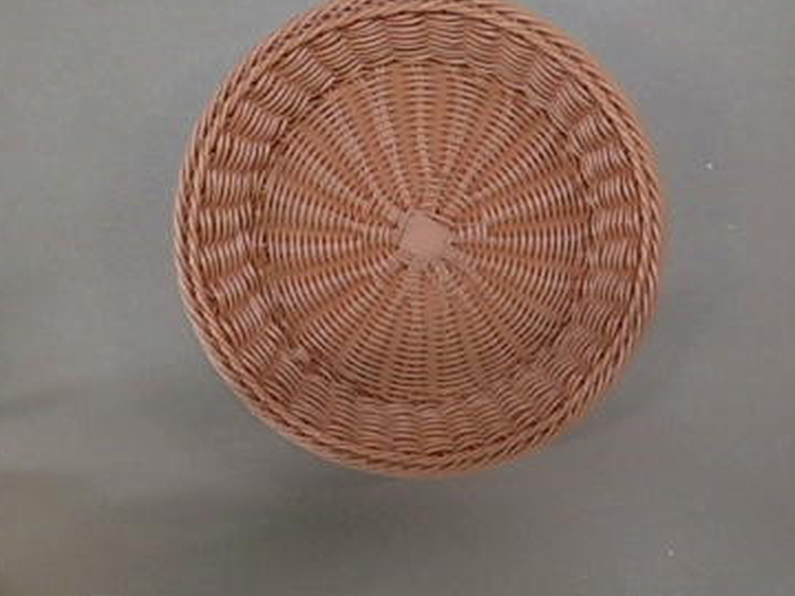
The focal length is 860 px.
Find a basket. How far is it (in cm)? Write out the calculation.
Pixel: (418, 201)
Edge pixels: (177, 229), (661, 229)
Span in pixels = 661 − 177 = 484 px
Physical span ≈ 28.8 cm
Distance = focal length × physical span / span in pixels = 860 × 28.8 / 484 = 51.2 cm
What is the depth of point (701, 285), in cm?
58.4
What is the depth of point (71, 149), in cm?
54.8
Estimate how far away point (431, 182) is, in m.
0.549
